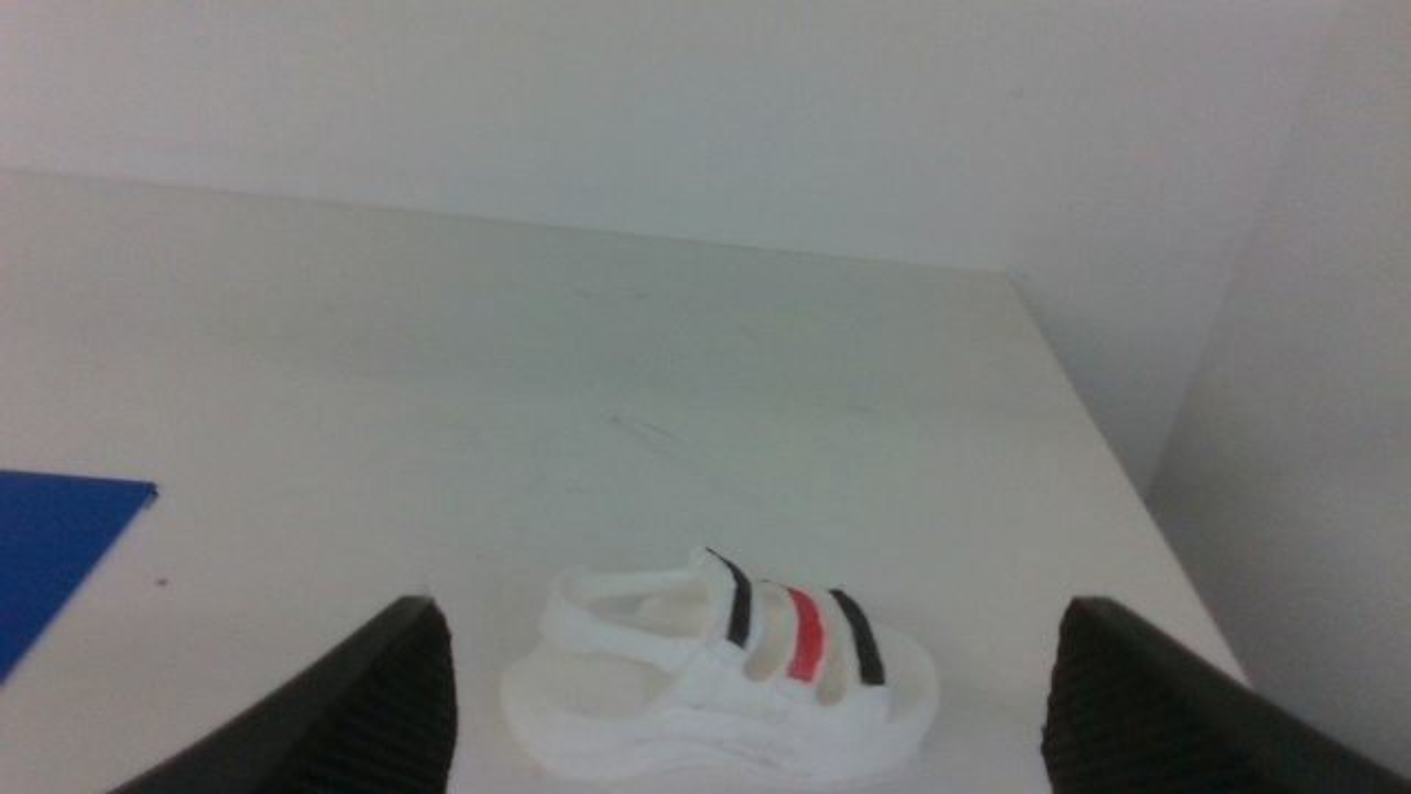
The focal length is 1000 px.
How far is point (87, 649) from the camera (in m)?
0.313
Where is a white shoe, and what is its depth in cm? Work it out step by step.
Pixel: (722, 678)
Edges: (515, 662), (936, 674)
Span in pixels = √((936 − 515)² + (674 − 662)²) = 421 px
Real span ≈ 14.0 cm
Distance = focal length × real span ÷ span in pixels = 1000 × 14.0 ÷ 421 = 33.3 cm
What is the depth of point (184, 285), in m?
0.525
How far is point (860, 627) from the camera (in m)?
0.322
